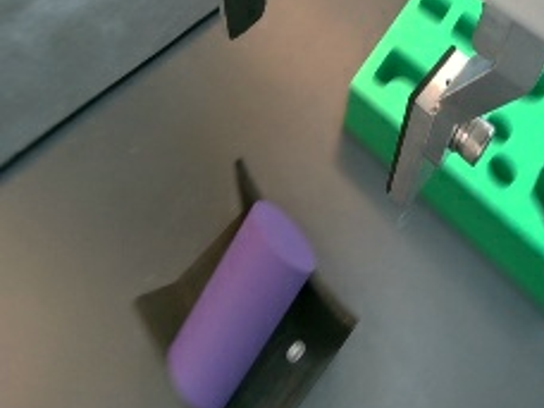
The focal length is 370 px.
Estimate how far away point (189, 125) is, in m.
0.367
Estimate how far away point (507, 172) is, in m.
0.318
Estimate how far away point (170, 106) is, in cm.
37.4
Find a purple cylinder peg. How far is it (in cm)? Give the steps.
Position in the image: (266, 266)
Edges: (205, 289), (271, 331)
Span in pixels = sqrt((271 - 205)**2 + (331 - 289)**2) = 78 px
Real span ~ 4.7 cm
Depth = focal length * real span / span in pixels = 370 * 4.7 / 78 = 22.3 cm
